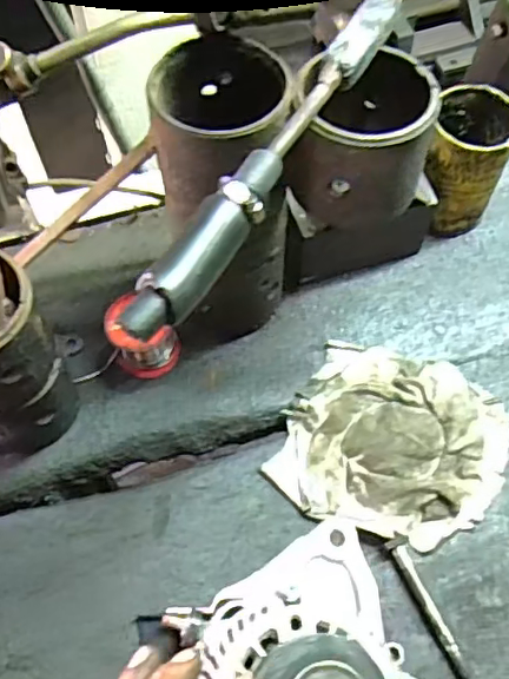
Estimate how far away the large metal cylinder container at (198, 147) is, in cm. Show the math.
Endpoints: (221, 31), (221, 340)
Actual size ≈ 23.3 cm
Size in pixels = 340 − 31 = 309 px
Focal length ≈ 670 px
Distance = focal length × actual size ÷ size in pixels = 670 × 23.3 ÷ 309 = 50.5 cm
